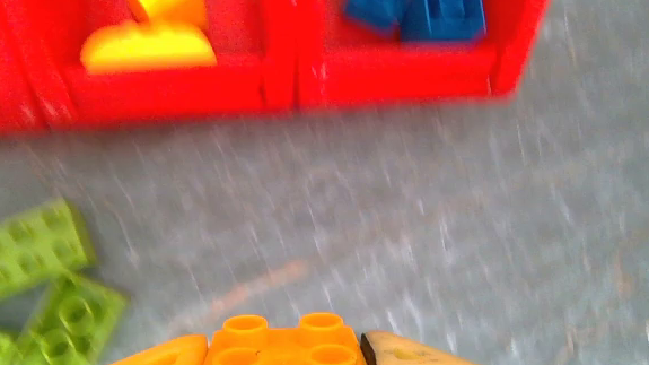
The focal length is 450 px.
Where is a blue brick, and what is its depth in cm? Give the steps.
Position in the image: (445, 11)
Edges: (407, 8), (481, 7)
Size in pixels = √((481 - 407)² + (8 - 7)²) = 74 px
Physical size ≈ 3.8 cm
Depth = focal length × physical size / size in pixels = 450 × 3.8 / 74 = 23.1 cm
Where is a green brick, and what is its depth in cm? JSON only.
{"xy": [3, 259], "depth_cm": 20.7}
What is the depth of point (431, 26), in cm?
22.7
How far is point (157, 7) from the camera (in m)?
0.22
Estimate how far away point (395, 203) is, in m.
0.25
